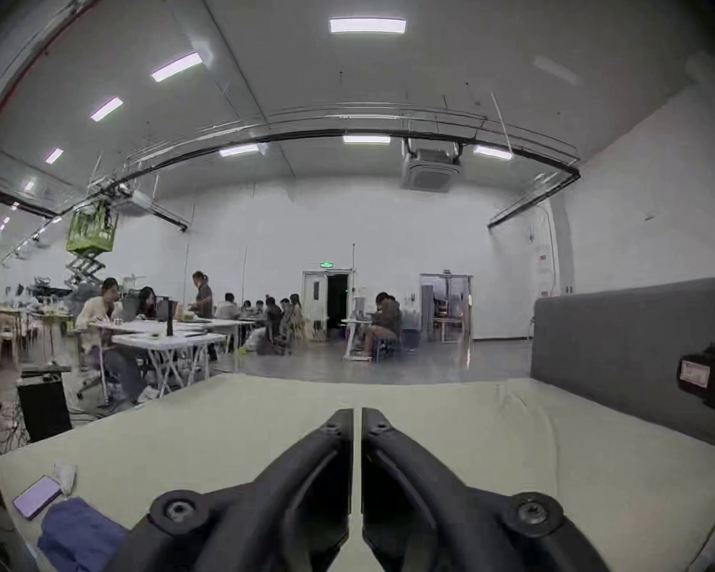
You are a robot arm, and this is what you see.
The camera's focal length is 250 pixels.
<question>Where along the depth axis is the surface at <253, 109>, counting from the camera?</question>
<answer>4.17 m</answer>
<question>What's the spatial distance between the surface at <538, 469> and the surface at <277, 392>?</question>
<answer>1.13 m</answer>
<question>Could you work out the distance between the surface at <245, 369> and the surface at <404, 275>?</question>
<answer>5.23 m</answer>
<question>Give me the range from the camera to the surface at <538, 469>.</question>
<answer>0.40 m</answer>
<question>Could you figure out which of the surface at <277, 392> and the surface at <203, 201> is farther away?</question>
<answer>the surface at <203, 201></answer>
